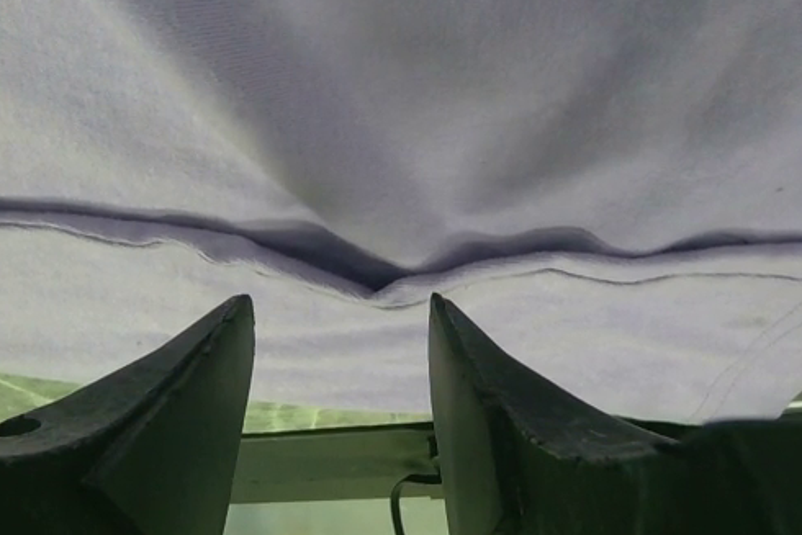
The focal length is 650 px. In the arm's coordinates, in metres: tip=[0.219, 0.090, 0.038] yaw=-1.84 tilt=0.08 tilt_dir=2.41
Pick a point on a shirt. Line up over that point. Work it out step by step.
Shirt: pixel (349, 40)
Where the gripper would land: (345, 216)
Error right in the picture ≈ 0.002 m
Error up in the picture ≈ 0.056 m
Picture right, in the arm's axes = (cos(yaw), sin(yaw)) = (cos(-1.84), sin(-1.84)) = (-0.266, -0.964)
Picture up, in the arm's axes = (-sin(yaw), cos(yaw)) = (0.964, -0.266)
Move = error right × picture right + error up × picture up = 0.002 × (-0.266, -0.964) + 0.056 × (0.964, -0.266) = (0.053, -0.017) m
Target = tip + move = (0.219, 0.090) + (0.053, -0.017) = (0.272, 0.073) m
Length of the move = √(0.053² + (-0.017)²) = 0.056 m
Already lined up (within 0.02 m)? 0.056 ≥ 0.02, so no
